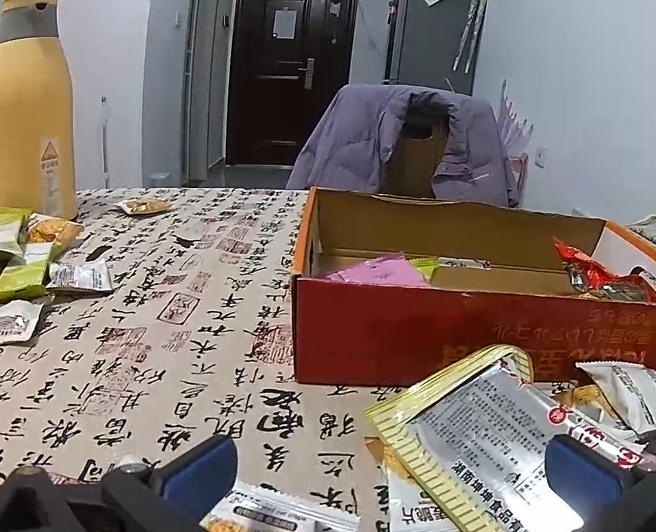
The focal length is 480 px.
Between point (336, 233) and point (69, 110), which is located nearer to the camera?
point (336, 233)

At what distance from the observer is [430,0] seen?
9.033ft

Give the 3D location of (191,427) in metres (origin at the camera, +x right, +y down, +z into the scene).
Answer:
(-0.077, 0.086, 0.247)

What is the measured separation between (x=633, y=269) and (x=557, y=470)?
1.277ft

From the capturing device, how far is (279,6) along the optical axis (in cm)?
426.9

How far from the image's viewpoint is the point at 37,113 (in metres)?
0.494

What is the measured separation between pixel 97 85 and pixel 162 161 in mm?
734

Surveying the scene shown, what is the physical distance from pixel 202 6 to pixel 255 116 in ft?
4.378

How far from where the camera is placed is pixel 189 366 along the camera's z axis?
0.302 m

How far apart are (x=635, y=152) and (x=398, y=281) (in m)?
1.310

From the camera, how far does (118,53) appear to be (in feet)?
7.931

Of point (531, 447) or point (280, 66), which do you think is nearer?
point (531, 447)

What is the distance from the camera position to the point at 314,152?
1301 mm

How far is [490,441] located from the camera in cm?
19.6

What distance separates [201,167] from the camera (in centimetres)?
402.0

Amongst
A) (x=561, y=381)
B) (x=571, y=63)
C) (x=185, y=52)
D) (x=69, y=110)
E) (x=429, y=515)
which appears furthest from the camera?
(x=185, y=52)

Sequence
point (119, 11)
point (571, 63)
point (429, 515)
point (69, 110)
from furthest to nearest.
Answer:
point (119, 11) → point (571, 63) → point (69, 110) → point (429, 515)

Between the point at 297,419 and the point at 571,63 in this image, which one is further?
the point at 571,63

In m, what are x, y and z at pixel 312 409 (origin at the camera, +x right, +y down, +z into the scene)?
(-0.010, 0.081, 0.268)

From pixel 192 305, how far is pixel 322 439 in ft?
0.595

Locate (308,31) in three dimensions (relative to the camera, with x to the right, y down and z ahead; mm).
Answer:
(-246, -2310, 4385)

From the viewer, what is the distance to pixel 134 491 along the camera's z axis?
0.082m

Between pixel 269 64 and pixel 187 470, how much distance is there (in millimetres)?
4872
